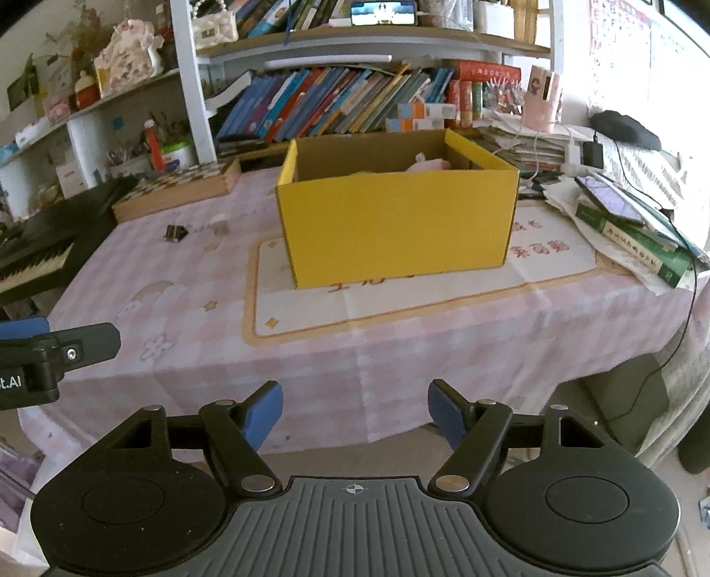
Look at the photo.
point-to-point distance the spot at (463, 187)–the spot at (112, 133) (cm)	113.2
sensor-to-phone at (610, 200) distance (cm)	39.9
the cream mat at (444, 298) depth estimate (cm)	32.7
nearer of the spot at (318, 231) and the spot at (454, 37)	spot at (318, 231)
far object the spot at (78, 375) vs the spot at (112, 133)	spot at (112, 133)
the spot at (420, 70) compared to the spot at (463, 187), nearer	spot at (463, 187)
